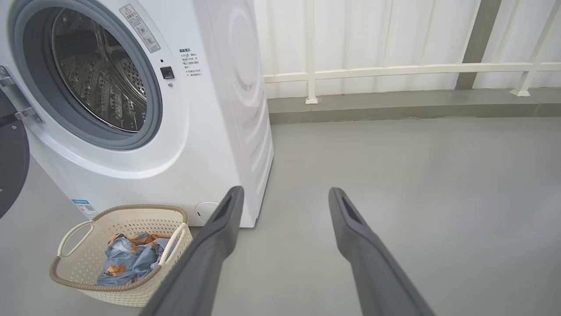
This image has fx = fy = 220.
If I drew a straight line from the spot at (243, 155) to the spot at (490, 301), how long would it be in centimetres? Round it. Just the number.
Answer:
56
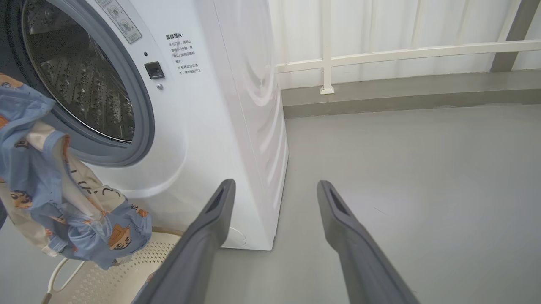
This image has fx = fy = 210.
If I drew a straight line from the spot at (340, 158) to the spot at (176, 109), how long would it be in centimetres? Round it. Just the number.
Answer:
55
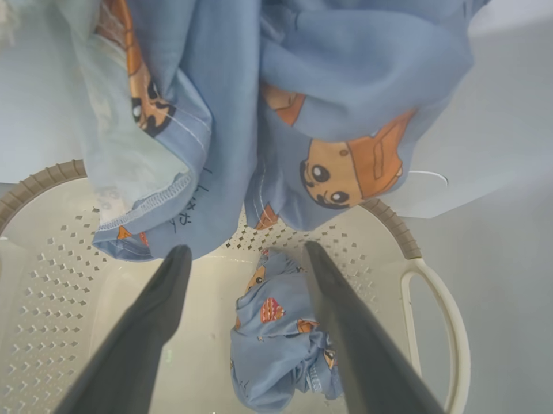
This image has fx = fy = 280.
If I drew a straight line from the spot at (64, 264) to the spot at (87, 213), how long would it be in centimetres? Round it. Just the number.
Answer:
5
